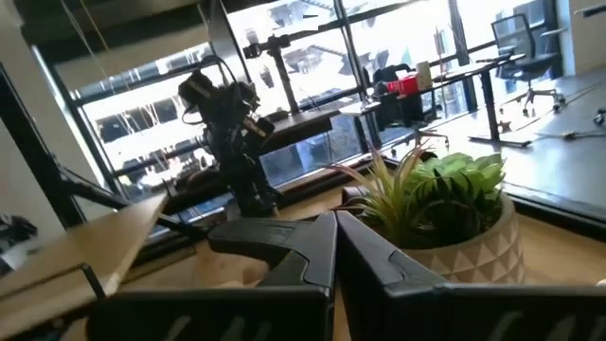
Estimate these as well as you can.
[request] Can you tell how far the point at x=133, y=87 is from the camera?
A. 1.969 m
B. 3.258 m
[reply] B
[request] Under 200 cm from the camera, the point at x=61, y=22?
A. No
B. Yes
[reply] A
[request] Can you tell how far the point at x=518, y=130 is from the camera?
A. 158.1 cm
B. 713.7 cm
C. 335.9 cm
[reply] C
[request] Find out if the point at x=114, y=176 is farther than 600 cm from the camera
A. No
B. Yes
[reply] A
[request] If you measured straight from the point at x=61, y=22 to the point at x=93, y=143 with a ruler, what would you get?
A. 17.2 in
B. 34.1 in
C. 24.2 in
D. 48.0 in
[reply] D
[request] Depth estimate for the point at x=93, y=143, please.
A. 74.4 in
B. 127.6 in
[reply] B
